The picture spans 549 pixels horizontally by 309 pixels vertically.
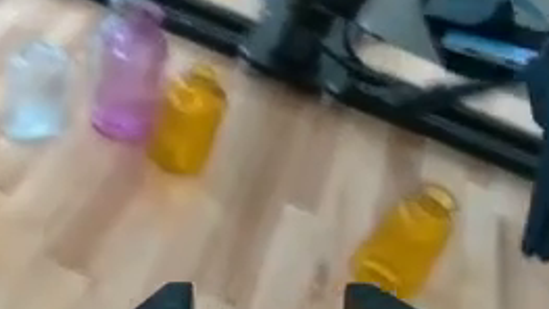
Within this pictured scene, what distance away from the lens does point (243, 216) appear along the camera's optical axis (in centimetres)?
62.8

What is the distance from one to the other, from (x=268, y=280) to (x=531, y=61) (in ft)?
1.106

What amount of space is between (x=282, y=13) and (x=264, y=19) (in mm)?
38

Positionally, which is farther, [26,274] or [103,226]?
[103,226]

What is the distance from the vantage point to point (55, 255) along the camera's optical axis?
52.5 cm

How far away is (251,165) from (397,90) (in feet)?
0.825

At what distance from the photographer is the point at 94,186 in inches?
23.37

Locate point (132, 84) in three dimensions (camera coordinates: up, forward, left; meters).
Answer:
(0.064, 0.618, 0.132)

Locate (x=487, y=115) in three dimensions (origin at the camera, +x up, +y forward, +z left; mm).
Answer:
(47, 886, -267)

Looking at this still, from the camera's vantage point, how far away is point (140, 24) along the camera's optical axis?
0.606 metres

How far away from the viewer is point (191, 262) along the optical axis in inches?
22.28

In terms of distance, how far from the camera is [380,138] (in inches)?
31.35

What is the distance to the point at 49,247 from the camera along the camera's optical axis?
1.732ft

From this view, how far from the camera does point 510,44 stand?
0.314 m

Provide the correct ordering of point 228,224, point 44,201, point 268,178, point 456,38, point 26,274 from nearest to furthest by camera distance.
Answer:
point 456,38 < point 26,274 < point 44,201 < point 228,224 < point 268,178

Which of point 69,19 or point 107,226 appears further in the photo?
point 69,19

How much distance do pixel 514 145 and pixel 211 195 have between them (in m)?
0.422
